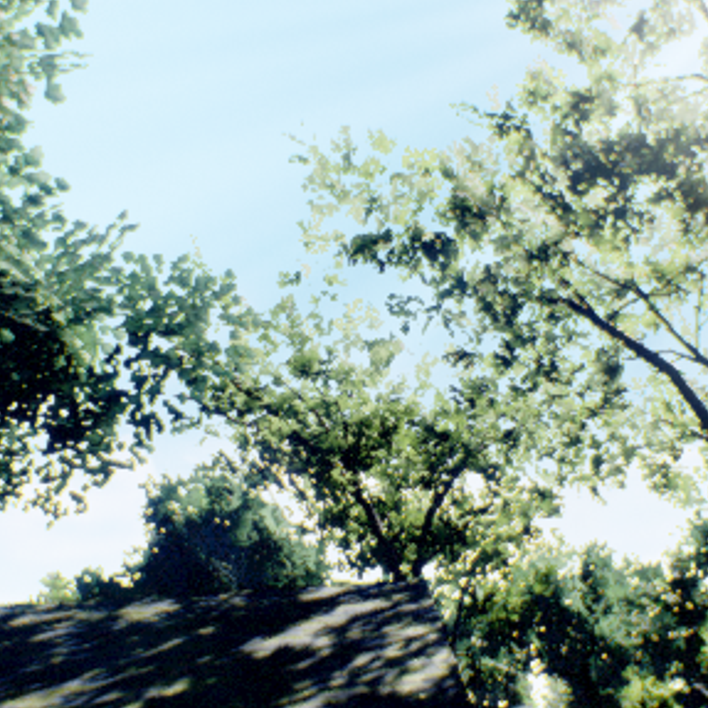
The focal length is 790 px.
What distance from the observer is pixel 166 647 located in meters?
10.1

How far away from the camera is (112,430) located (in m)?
22.8

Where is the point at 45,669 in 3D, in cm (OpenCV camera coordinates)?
(-373, 385, 949)

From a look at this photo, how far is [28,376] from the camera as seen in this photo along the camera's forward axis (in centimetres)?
2028

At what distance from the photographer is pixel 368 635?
10075mm

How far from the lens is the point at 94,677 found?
357 inches

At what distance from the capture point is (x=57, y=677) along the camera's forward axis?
916cm

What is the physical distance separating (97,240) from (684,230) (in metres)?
15.5

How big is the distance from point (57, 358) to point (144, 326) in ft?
12.5

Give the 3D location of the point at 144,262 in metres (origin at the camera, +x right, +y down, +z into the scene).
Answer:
(-5.47, -2.32, 20.91)

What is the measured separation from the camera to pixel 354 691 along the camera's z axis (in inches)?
315

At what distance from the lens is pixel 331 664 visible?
29.3 feet

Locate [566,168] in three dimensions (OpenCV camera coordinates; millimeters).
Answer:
(5808, -4986, 21695)

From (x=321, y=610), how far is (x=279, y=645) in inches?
69.1

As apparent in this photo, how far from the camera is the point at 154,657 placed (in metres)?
9.71
